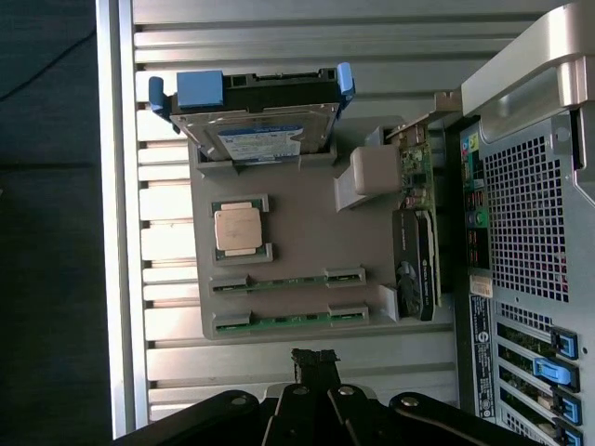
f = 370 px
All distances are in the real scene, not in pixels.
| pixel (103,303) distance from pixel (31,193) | 442 millimetres |
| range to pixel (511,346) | 321 millimetres |
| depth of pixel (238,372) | 363 millimetres |
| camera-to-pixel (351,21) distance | 377 millimetres |
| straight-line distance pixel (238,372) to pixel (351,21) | 376 millimetres |
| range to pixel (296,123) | 241 millimetres |
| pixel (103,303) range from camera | 1191 millimetres |
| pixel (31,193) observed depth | 1207 millimetres |
